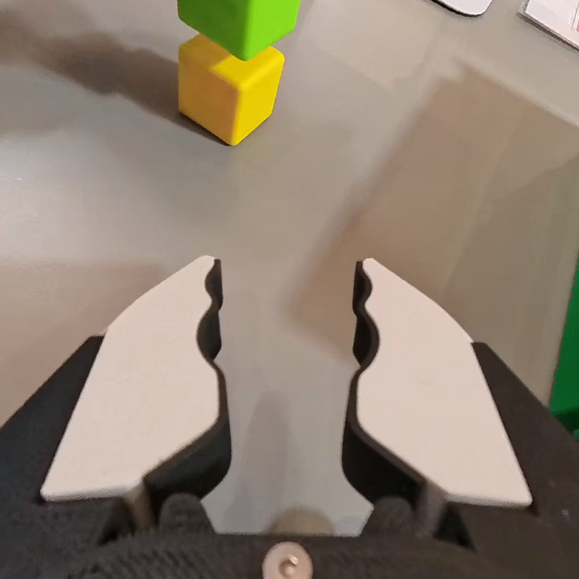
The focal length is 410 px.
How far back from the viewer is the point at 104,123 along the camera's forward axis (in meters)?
0.224

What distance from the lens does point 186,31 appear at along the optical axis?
274 mm

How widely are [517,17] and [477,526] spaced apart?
0.499 metres

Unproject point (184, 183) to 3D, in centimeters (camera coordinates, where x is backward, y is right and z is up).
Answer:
(-21.9, -5.7, 5.7)

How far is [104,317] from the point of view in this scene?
17.7 centimetres

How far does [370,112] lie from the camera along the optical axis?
0.283 m

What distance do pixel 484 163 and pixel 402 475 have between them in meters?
0.277

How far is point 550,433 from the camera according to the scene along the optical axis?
74mm

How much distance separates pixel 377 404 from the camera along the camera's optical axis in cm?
7.8

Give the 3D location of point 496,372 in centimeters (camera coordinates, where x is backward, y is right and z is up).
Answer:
(-8.6, 4.3, -1.7)

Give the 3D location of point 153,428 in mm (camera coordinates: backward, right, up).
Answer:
(-73, -24, -24)

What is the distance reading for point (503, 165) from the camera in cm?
29.2

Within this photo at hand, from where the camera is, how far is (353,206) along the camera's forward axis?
0.789 ft

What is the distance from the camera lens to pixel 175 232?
0.204 m
